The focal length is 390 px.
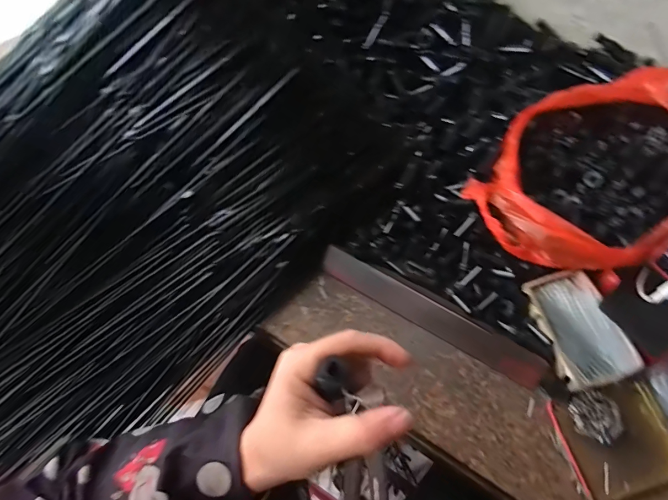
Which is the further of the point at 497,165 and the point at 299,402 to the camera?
the point at 497,165

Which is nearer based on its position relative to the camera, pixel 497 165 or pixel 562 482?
pixel 562 482

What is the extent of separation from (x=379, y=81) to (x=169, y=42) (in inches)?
12.01

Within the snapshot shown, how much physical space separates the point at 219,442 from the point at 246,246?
24.4 centimetres

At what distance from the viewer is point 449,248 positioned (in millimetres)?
485

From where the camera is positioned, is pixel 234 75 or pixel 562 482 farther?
pixel 234 75

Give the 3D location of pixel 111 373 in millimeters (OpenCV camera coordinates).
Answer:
(-225, 127, 422)

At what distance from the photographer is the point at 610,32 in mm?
575

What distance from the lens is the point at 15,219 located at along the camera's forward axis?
1.443 ft

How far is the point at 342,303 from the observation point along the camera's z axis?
0.479 m

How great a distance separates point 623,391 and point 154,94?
0.642 meters

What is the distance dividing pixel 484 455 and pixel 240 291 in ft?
1.037

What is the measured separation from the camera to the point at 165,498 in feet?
0.819

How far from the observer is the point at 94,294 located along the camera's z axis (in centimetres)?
44.7

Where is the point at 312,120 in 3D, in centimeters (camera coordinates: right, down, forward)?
(-2.5, -16.5, 50.0)

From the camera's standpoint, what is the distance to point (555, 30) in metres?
0.624

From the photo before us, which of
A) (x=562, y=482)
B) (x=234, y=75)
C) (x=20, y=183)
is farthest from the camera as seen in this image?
(x=234, y=75)

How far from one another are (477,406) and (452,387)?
0.107 ft

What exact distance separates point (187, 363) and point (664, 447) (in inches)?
20.39

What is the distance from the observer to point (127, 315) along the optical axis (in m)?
0.442

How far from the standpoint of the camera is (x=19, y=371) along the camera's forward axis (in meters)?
0.421

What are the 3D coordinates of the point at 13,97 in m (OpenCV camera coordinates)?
(-0.345, -0.167, 0.459)

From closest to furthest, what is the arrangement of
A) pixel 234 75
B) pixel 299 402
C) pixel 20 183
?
1. pixel 299 402
2. pixel 20 183
3. pixel 234 75
